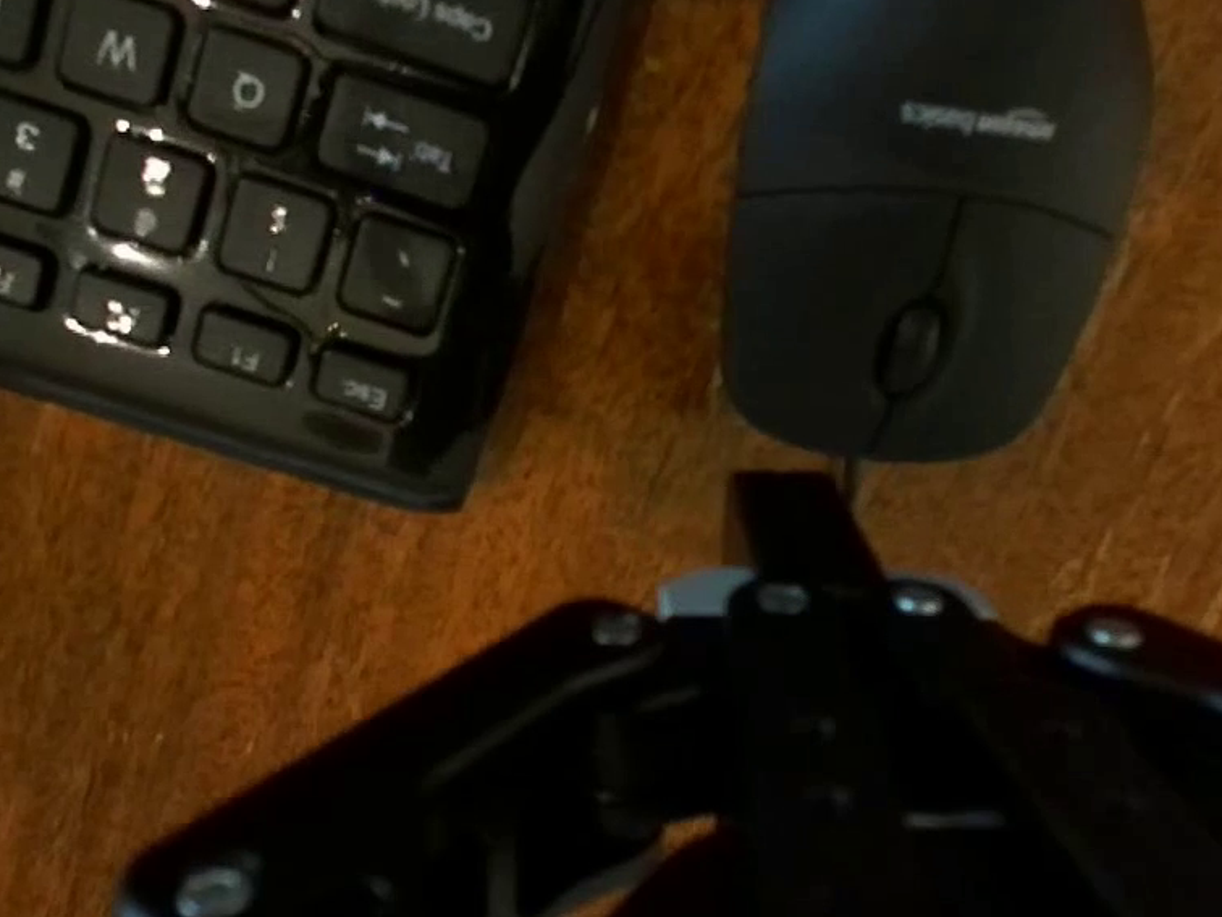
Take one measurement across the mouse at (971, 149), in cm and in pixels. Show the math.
True size ~ 6.0 cm
Edge pixels: (745, 122), (1140, 170)
Size in the image = sqrt((1140 - 745)**2 + (170 - 122)**2) = 398 px
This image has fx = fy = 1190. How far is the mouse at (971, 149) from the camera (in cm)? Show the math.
Depth = focal length * true size / size in the image = 1190 * 6.0 / 398 = 17.9 cm
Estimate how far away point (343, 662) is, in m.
0.23
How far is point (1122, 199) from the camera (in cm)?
18.1
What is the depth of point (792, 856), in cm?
8.2
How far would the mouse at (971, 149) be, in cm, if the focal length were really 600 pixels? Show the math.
Depth = focal length * true size / size in the image = 600 * 6.0 / 398 = 9.0 cm
